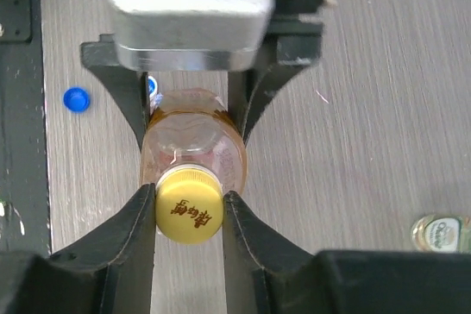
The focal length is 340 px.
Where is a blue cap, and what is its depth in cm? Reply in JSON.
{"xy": [77, 97], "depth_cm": 41.7}
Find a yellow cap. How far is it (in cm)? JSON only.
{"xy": [190, 202], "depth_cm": 13.8}
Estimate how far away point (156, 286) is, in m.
0.412
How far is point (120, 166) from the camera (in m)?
0.423
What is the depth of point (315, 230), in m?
0.451
